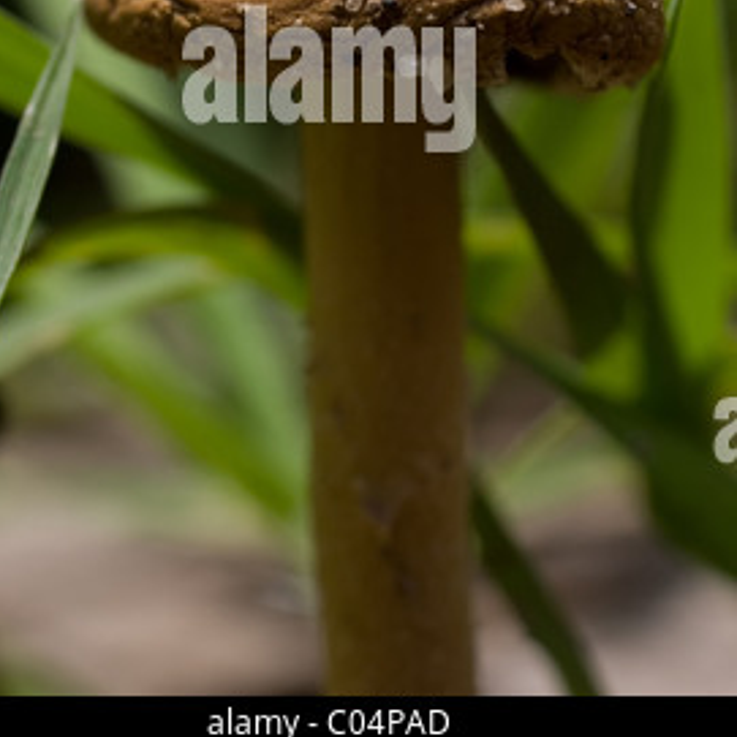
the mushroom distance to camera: 10.4 cm
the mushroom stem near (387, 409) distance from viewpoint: 10.5 cm
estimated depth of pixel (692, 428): 11.6 cm
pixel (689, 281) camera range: 11.6 cm
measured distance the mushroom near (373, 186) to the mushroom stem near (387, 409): 1.0 cm
